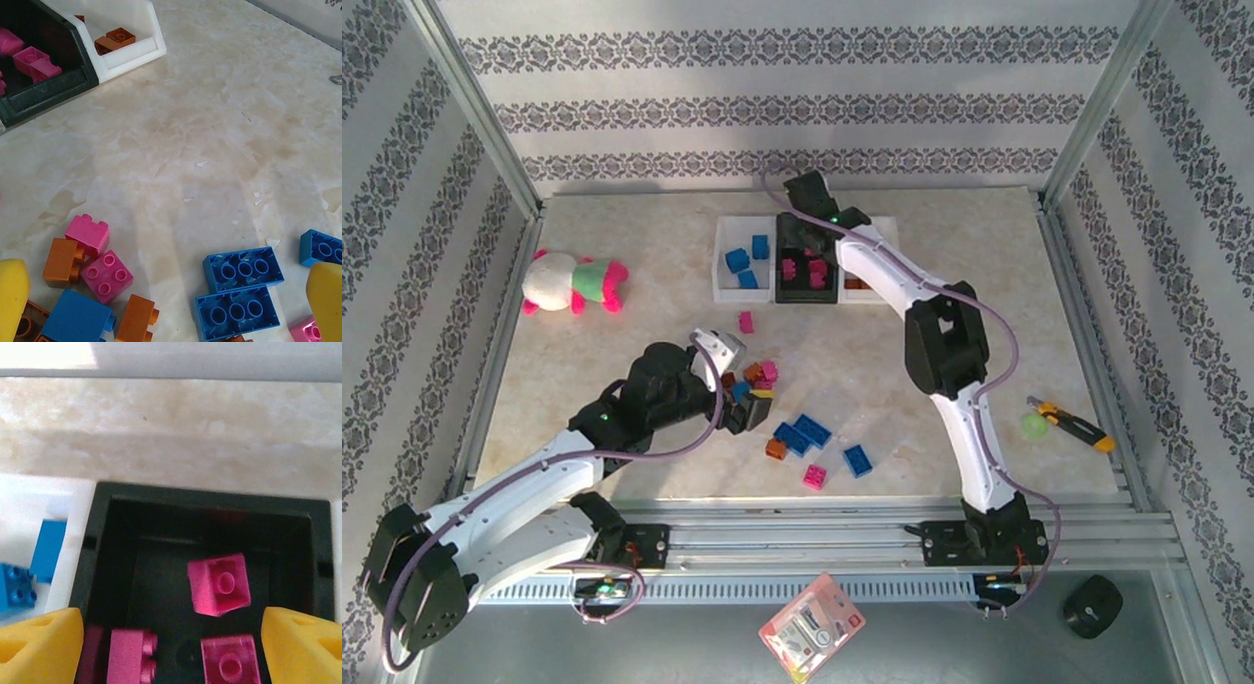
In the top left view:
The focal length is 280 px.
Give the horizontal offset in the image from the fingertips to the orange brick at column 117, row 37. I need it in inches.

Estimate: 2.9in to the left.

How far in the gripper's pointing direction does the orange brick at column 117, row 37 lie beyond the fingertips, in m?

0.385m or so.

